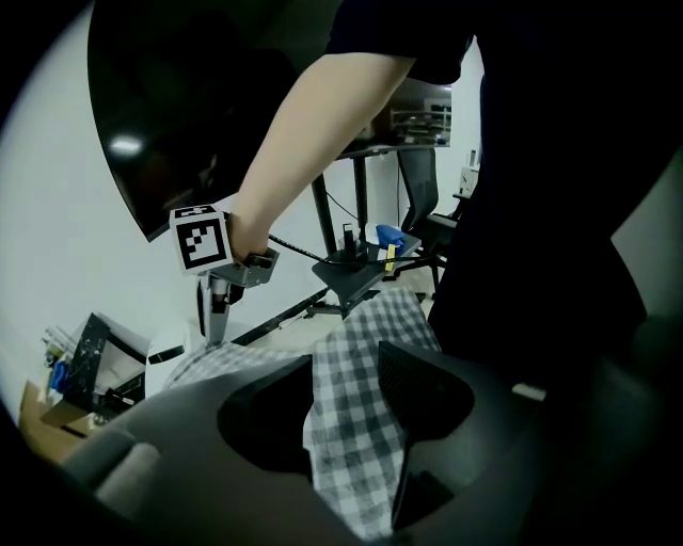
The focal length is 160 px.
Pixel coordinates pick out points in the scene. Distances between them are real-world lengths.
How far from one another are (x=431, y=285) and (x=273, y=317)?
1.255 m

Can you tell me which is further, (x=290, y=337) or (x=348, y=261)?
(x=290, y=337)

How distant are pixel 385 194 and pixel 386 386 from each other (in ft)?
4.058

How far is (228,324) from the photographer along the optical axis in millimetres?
877

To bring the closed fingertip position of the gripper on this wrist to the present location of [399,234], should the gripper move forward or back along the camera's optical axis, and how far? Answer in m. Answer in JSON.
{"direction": "forward", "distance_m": 0.567}

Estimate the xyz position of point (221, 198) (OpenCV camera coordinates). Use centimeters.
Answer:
(-24.0, -13.8, 25.9)

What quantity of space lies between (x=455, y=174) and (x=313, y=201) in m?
1.941

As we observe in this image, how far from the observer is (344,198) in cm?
90.1

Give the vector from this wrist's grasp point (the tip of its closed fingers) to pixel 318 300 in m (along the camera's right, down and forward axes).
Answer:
(-0.193, 0.186, 1.085)

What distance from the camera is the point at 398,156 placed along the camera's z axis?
0.800 metres

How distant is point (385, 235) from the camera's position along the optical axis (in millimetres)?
672

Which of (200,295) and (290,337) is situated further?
(290,337)

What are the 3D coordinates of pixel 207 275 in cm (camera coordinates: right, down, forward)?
(-16.5, 0.9, 16.2)

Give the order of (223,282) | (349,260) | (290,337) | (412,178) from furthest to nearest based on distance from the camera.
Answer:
(290,337), (412,178), (349,260), (223,282)

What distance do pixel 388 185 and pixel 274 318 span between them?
1.274m

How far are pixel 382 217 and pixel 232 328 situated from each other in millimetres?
1354

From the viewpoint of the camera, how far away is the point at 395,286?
1.282 metres

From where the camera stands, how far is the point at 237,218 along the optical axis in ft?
0.601

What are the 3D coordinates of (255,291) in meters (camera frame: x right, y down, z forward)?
(-0.525, 0.139, 0.893)

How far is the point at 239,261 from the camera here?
19.1 cm

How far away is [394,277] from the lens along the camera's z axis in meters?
1.337

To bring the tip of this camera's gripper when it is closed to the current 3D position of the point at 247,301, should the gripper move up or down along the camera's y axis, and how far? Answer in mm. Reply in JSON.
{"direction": "down", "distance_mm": 147}

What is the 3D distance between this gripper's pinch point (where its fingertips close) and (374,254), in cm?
56.0

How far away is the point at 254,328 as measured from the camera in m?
1.009

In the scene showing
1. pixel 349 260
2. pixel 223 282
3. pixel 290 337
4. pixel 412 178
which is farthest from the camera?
pixel 290 337

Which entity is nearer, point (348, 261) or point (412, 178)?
point (348, 261)

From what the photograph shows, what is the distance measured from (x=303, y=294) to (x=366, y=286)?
2.275 feet
